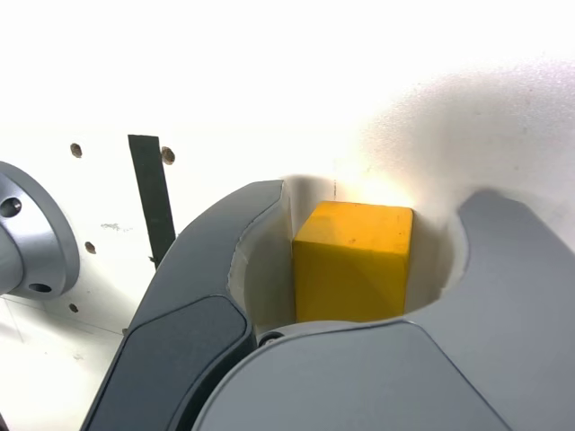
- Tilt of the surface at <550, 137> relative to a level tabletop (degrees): 0°
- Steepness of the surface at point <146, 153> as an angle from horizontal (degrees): 0°
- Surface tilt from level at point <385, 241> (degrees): 89°
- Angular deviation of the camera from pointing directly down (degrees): 31°
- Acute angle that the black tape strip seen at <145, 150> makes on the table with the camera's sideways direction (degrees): 87°
